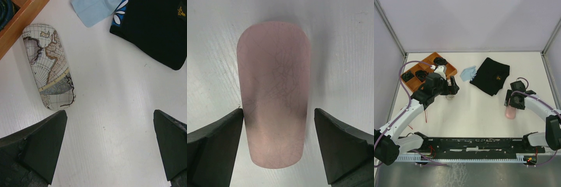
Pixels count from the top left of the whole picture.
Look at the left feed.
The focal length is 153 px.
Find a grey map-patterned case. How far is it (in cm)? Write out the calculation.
Location: (48, 66)
Edges: (32, 71), (66, 60)
Size in the image = √((66 − 32)² + (71 − 60)²) = 36 px
Actual size ≈ 6.0 cm
Depth = focal length × actual size ÷ size in the image = 153 × 6.0 ÷ 36 = 25.5 cm
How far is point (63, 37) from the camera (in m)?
0.306
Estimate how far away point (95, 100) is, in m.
0.321
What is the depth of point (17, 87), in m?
0.273
